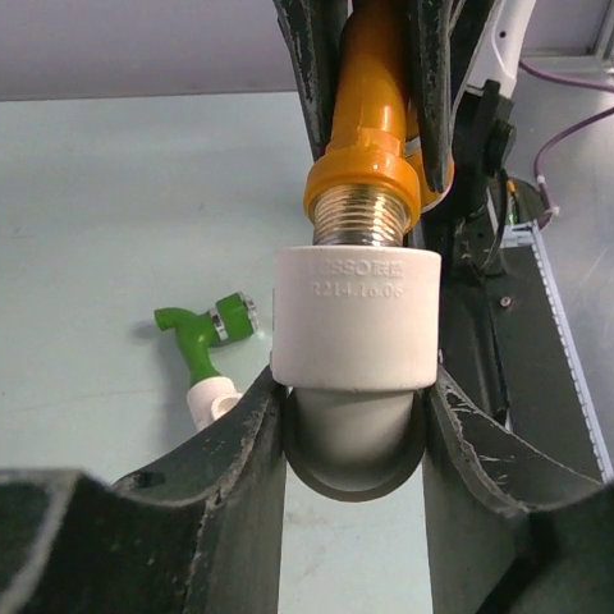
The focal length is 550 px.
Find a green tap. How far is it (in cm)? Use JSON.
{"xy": [211, 329], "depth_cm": 46.3}
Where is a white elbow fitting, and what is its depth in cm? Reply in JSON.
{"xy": [354, 291], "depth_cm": 11.3}
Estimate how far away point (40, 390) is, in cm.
46.0
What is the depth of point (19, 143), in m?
0.659
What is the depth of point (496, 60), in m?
0.434
